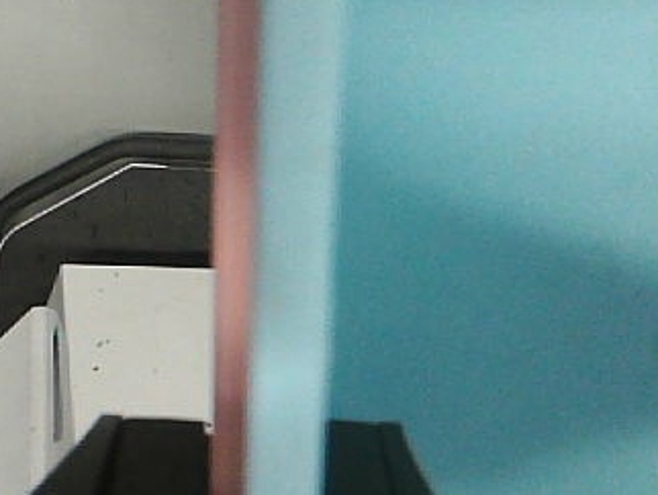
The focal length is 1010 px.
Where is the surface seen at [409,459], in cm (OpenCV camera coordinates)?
(0.9, 2.3, 11.0)

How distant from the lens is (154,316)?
938mm

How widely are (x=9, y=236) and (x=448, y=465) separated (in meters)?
0.879

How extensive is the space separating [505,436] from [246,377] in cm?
10.2

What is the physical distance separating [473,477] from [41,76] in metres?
0.829

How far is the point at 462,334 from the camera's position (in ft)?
0.548

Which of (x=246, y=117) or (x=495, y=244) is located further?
(x=495, y=244)

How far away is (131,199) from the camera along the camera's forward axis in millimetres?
1049

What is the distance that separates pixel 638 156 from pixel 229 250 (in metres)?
0.100

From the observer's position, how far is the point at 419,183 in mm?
162

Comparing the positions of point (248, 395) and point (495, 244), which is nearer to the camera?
point (248, 395)

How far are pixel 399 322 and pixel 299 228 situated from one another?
91mm

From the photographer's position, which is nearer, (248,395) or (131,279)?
(248,395)

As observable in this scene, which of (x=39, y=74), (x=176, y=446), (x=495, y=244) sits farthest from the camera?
(x=39, y=74)

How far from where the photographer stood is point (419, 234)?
164 mm

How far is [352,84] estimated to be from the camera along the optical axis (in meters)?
0.170

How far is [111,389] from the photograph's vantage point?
0.882m

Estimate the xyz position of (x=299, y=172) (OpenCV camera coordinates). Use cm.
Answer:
(-0.2, -0.6, 7.9)

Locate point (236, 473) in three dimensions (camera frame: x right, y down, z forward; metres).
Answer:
(-0.008, 0.018, 0.081)

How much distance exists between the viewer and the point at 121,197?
1045mm

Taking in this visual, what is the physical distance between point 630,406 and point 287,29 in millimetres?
118

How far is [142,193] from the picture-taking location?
106.2cm

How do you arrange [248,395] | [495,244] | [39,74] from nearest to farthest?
[248,395], [495,244], [39,74]
